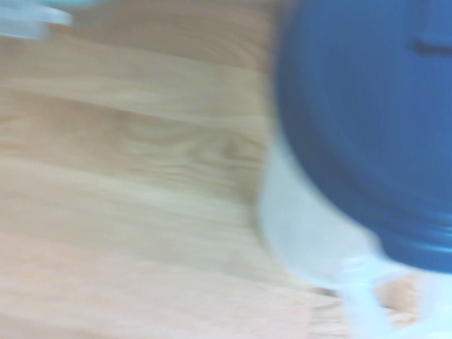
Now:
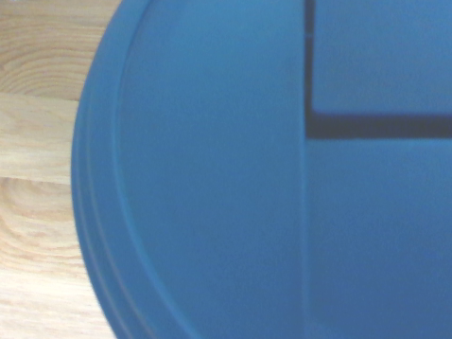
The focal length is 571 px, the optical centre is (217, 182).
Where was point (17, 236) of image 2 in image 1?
[130, 155]
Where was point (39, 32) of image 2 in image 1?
[153, 2]
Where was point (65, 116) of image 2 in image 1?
[170, 68]
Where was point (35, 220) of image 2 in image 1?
[144, 144]
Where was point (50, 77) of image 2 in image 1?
[160, 37]
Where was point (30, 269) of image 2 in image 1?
[139, 180]
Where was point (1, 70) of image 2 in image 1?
[122, 29]
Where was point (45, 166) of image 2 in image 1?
[154, 105]
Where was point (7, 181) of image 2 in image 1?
[124, 113]
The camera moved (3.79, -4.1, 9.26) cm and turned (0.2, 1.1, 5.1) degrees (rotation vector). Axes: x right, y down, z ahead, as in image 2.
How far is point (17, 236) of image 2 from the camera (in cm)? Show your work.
Match in image 1: (130, 155)
Lens distortion: small
Corrected for the turn = (130, 155) rotated by (-0.2, -1.1, -5.1) degrees = (117, 165)
Parallax in x = 117 - 17 = 100 px
Pixels from centre = 117 - 217 = -100 px
Depth = (focal length * move right - pixels from centre * move ahead) / parallax = (571 * 3.79 - (-100) * 9.26) / 100 = (2164.09 - (-926)) / 100 = 3090.09 / 100 = 30.9 cm
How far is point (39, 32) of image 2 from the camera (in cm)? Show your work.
Match in image 1: (153, 2)
Lens distortion: small
Corrected for the turn = (153, 2) rotated by (-0.2, -1.1, -5.1) degrees = (126, 11)
Parallax in x = 126 - 39 = 87 px
Pixels from centre = 126 - 217 = -91 px
Depth = (focal length * move right - pixels from centre * move ahead) / parallax = (571 * 3.79 - (-91) * 9.26) / 87 = (2164.09 - (-842.66)) / 87 = 3006.75 / 87 = 34.6 cm
